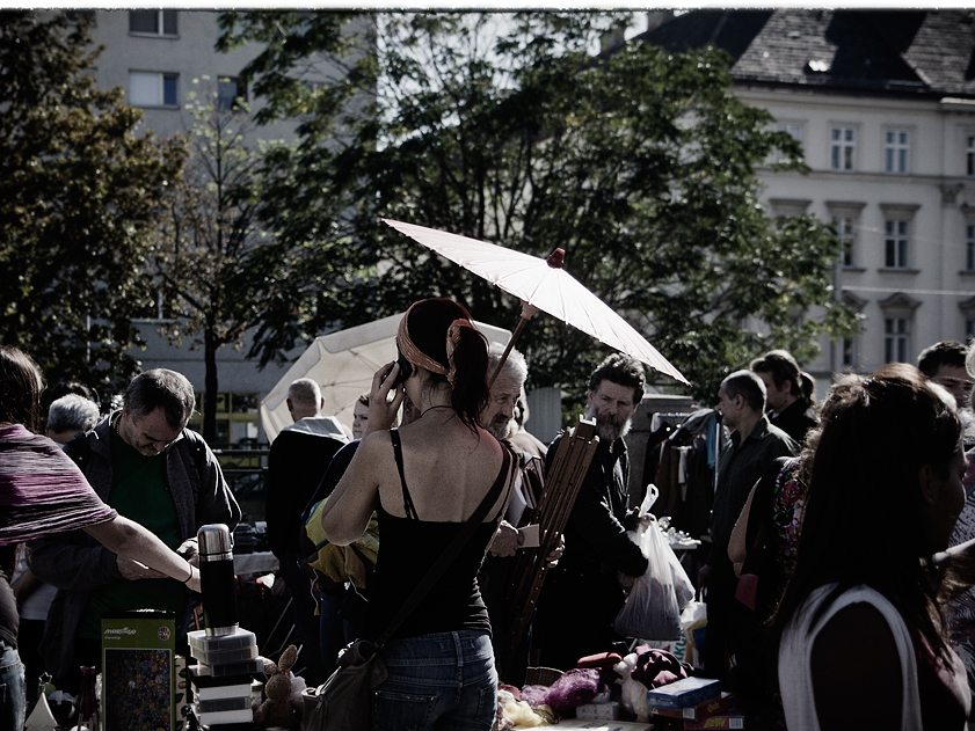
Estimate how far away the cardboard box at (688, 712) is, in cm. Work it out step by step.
Edge pixels: (652, 714), (733, 695)
True size ~ 29.5 cm
Size in pixels = sqrt((733 - 652)**2 + (714 - 695)**2) = 83 px
Focal length ~ 1050 px
Distance from the camera = focal length * true size / size in pixels = 1050 * 29.5 / 83 = 373.2 cm
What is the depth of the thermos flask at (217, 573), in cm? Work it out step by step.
Edge pixels: (212, 524), (222, 635)
True size ~ 31.6 cm
Size in pixels = sqrt((222 - 212)**2 + (635 - 524)**2) = 111 px
Distance from the camera = focal length * true size / size in pixels = 1050 * 31.6 / 111 = 298.9 cm
